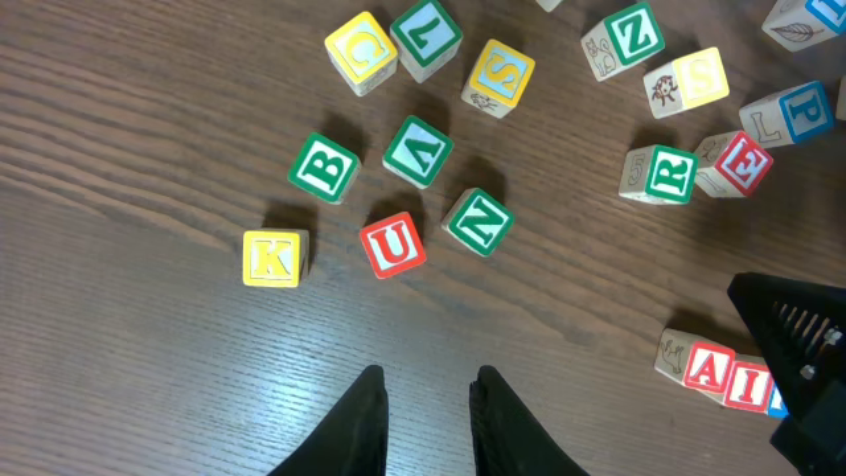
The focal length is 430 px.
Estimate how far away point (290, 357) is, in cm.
26.9
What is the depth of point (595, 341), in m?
0.287
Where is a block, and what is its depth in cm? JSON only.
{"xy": [504, 68], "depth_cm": 23.9}
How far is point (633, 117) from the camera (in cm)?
27.9
